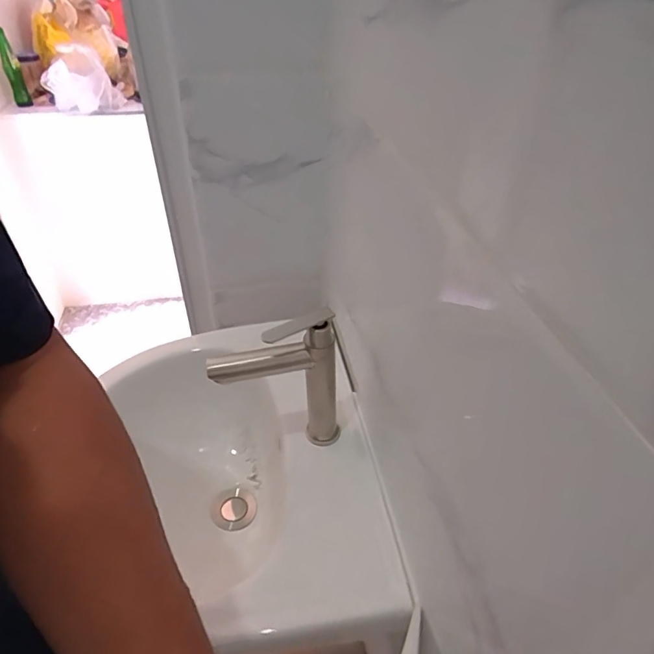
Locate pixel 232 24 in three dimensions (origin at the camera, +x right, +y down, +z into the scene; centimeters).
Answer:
(-10.4, -33.3, 51.7)

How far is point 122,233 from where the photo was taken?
187.4 cm

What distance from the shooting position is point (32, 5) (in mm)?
1774

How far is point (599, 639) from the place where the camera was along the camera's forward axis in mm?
181

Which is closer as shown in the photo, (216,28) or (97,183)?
(216,28)

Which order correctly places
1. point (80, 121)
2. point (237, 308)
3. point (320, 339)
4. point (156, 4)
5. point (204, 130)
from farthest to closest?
1. point (80, 121)
2. point (237, 308)
3. point (204, 130)
4. point (156, 4)
5. point (320, 339)

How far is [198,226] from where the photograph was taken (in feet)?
2.19

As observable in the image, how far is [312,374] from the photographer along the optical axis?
0.47 m

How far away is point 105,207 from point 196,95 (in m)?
1.47

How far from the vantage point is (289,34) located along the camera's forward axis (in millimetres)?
524

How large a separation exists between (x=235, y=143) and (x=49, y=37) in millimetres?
1604

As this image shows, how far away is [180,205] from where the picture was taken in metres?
0.65

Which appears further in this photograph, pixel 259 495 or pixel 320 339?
pixel 259 495

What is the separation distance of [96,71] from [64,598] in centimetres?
172.3

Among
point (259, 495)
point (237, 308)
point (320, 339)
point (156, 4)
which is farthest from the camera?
point (237, 308)

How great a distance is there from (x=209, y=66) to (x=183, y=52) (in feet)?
0.10

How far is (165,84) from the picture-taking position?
55.3cm

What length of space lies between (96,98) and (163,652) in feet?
5.73

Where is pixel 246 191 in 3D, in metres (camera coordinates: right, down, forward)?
(-0.109, -0.183, 0.636)

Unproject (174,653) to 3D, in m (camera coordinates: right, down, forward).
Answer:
(-0.075, 0.160, 0.230)

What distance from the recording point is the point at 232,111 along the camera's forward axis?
57.1 centimetres

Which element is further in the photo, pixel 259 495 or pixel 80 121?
pixel 80 121

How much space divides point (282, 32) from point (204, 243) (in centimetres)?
29.0
